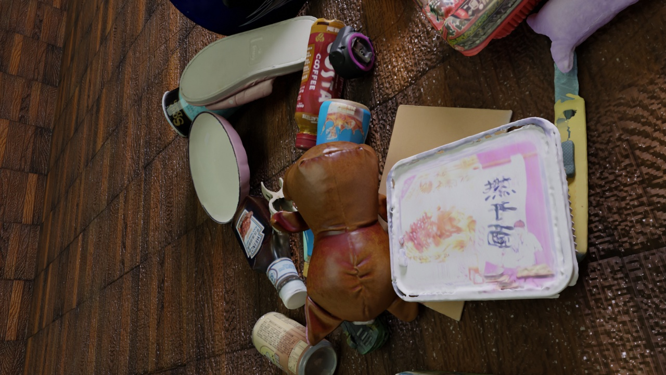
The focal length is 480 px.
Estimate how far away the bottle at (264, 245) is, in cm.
68.9
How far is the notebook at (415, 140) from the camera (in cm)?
51.0
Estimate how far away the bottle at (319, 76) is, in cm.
65.0
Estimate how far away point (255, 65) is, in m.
0.731
